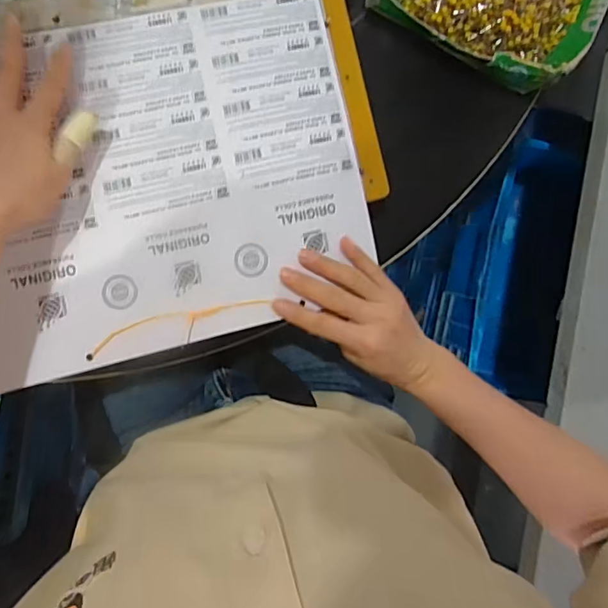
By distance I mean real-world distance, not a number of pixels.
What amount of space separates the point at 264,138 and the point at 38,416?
0.522 m

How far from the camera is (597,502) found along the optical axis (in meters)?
0.384

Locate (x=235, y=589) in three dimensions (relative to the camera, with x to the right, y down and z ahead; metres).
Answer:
(-0.031, 0.114, 0.218)

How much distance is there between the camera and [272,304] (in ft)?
1.336

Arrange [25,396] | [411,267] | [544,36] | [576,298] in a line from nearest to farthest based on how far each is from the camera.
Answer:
1. [544,36]
2. [576,298]
3. [25,396]
4. [411,267]

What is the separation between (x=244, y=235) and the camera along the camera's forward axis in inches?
15.59

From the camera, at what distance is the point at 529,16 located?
1.450 feet

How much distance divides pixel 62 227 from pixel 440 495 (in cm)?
34.2

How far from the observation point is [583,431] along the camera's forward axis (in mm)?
517

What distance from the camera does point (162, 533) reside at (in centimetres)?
24.1

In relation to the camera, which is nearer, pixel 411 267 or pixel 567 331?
pixel 567 331

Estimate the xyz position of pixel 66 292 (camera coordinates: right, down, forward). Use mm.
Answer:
(-189, -10, 367)

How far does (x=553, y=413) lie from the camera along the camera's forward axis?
53.1cm

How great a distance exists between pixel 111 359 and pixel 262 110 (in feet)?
0.775

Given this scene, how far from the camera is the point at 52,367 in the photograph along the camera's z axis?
14.52 inches

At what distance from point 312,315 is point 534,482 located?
198 mm

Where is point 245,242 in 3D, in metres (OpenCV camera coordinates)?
(-0.051, -0.053, 0.397)

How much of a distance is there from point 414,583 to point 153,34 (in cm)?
39.2

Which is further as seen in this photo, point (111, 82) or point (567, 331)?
point (567, 331)

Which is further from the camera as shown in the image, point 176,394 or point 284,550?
point 176,394

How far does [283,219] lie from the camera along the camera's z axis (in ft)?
1.310

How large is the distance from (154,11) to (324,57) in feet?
0.479

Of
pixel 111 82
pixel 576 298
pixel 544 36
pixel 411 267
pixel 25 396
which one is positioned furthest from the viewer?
pixel 411 267
